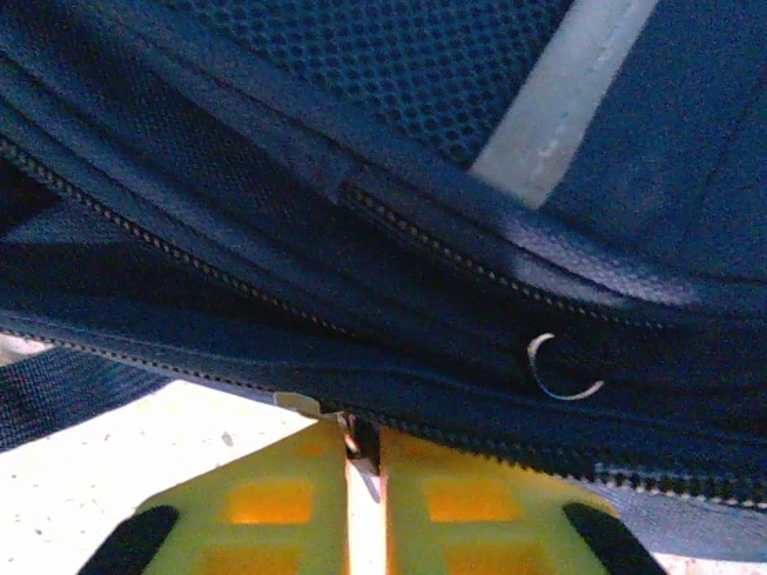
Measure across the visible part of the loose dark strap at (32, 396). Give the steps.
Physical size ≈ 2.3 cm
Edges: (22, 362), (45, 435)
Apparent size = √((45 - 22)² + (435 - 362)²) = 77 px
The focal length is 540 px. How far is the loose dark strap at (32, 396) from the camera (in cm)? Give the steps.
Depth = focal length × physical size / apparent size = 540 × 2.3 / 77 = 16.1 cm
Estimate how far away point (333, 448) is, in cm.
7.9
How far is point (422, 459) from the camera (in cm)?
7.5
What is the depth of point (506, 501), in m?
0.068
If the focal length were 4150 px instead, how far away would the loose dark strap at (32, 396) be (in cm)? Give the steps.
Depth = focal length × physical size / apparent size = 4150 × 2.3 / 77 = 124.0 cm
